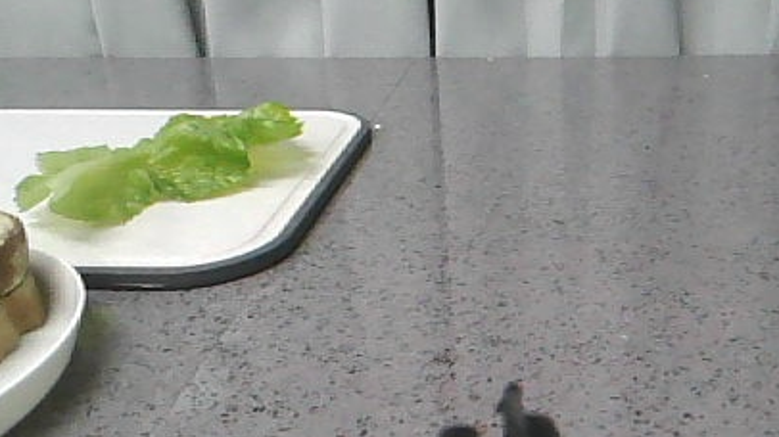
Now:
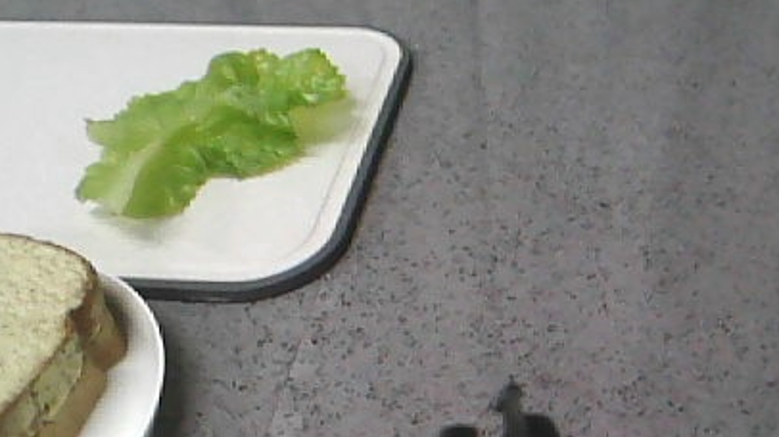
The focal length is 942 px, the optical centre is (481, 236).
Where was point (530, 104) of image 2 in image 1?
[486, 160]
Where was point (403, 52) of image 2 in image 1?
[363, 124]
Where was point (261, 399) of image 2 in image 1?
[186, 358]
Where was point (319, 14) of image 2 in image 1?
hidden
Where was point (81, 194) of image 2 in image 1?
[22, 199]
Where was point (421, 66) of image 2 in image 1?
[379, 138]
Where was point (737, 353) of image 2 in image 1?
[696, 319]
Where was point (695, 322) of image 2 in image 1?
[652, 298]
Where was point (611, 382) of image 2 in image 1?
[564, 341]
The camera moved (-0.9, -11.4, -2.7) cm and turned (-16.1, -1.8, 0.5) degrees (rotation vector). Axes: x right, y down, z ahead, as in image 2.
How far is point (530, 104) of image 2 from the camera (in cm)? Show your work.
Match in image 1: (486, 160)
Lens distortion: small
With the camera's turn undone = (486, 160) rotated by (16.1, 1.8, -0.5) degrees = (515, -121)
Disparity in y = -121 - 104 = -225 px
Pixels from centre = -121 - 236 = -357 px
Depth = (focal length * move down - pixels from centre * move ahead) / disparity = (942 * (-11.4) - (-357) * (-2.7)) / (-225) = (-10738.8 - 963.9) / (-225) = -11702.7 / (-225) = 52.0 cm
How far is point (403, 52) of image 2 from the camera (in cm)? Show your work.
Match in image 1: (363, 124)
Lens distortion: small
With the camera's turn undone = (363, 124) rotated by (16.1, 1.8, -0.5) degrees = (383, -160)
Disparity in y = -160 - 52 = -212 px
Pixels from centre = -160 - 236 = -396 px
Depth = (focal length * move down - pixels from centre * move ahead) / disparity = (942 * (-11.4) - (-396) * (-2.7)) / (-212) = (-10738.8 - 1069.2) / (-212) = -11808 / (-212) = 55.7 cm
